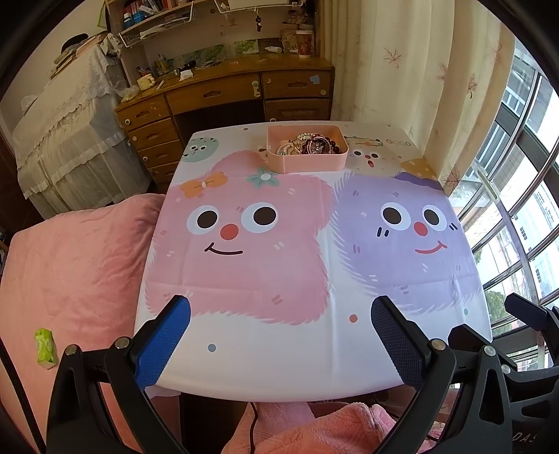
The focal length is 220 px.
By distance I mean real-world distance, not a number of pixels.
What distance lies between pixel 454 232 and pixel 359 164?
0.884 feet

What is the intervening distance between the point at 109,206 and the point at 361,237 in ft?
2.84

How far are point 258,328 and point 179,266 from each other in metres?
0.18

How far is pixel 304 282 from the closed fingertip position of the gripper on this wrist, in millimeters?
200

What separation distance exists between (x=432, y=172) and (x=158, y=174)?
1.49m

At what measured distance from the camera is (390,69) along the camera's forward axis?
401mm

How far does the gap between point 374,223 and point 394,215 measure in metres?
0.05

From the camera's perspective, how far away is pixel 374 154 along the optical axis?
1.552 ft

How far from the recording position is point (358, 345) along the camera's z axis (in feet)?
0.88

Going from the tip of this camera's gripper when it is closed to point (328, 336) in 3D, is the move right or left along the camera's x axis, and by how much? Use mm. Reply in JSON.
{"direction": "right", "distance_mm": 72}

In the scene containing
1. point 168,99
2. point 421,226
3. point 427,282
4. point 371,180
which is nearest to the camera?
point 427,282

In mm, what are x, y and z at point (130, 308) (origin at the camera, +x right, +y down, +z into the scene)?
(-408, 197, 468)

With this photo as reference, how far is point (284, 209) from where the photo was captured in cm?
39.8

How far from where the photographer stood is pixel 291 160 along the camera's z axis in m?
0.42

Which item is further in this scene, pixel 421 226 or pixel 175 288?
pixel 421 226

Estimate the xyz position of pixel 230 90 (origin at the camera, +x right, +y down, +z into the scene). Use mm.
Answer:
(-231, -706, 844)

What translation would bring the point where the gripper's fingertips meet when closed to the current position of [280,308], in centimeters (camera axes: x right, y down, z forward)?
(0.3, 7.1, 17.5)

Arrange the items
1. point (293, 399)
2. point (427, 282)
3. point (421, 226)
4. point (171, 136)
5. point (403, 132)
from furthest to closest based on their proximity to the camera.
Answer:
point (171, 136), point (403, 132), point (421, 226), point (427, 282), point (293, 399)

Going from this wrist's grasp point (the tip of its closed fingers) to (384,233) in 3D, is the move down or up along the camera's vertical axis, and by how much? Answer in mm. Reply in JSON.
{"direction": "up", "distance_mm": 42}

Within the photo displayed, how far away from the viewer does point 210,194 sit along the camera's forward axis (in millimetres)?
432

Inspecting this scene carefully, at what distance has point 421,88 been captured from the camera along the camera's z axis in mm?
370

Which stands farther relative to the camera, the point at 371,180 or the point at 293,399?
the point at 371,180

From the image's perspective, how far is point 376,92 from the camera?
490 mm

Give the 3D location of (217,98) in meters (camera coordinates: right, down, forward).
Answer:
(-0.302, -0.684, 0.873)

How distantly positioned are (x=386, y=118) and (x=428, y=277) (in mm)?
517

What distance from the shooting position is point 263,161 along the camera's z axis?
0.47 metres

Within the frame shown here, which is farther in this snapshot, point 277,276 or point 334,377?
point 277,276
